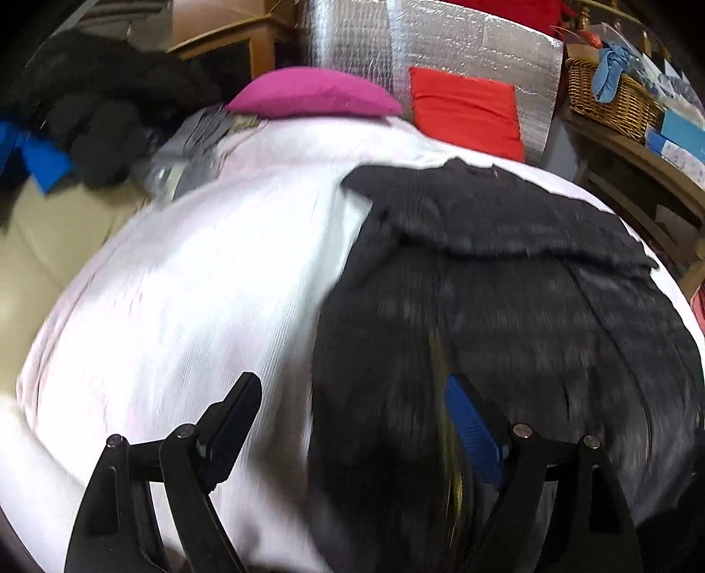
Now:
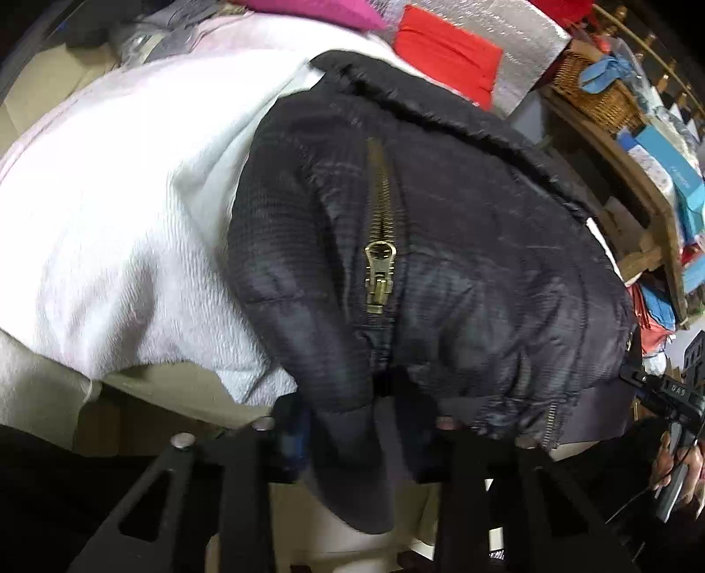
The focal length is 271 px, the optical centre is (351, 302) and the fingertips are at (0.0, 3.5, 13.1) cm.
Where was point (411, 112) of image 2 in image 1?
[464, 253]
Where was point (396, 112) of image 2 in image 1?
[447, 255]
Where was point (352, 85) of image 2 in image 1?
[395, 234]
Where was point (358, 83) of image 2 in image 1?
[401, 235]
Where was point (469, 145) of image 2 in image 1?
[527, 262]
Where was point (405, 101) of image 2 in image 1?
[455, 241]
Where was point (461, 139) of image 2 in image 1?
[519, 260]
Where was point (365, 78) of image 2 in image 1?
[408, 229]
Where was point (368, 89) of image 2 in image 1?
[414, 242]
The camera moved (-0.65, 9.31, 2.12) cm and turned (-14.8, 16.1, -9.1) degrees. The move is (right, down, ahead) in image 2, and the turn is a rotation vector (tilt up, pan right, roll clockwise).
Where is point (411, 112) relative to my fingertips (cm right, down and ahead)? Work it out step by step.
Same point in image 1: (464, 253)
Lens distortion: too large to triangulate
Estimated depth ≈ 21.3 cm
Right of the camera ≈ 5.9 cm
Down from the camera ≈ -18.6 cm
Offset = (right, down, depth) - fingertips = (5.9, -18.6, 21.3) - (0.0, 3.5, 13.1) = (5.9, -22.1, 8.2) cm
Between the fingers? no
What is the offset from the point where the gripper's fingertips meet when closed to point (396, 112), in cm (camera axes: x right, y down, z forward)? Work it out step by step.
Same point in image 1: (447, 255)
Lens distortion: too large to triangulate
Estimated depth ≈ 21.3 cm
Right of the camera ≈ 4.4 cm
Down from the camera ≈ -18.4 cm
Offset = (right, down, depth) - fingertips = (4.4, -18.4, 21.3) - (0.0, 3.5, 13.1) = (4.4, -21.9, 8.2) cm
Between the fingers? no
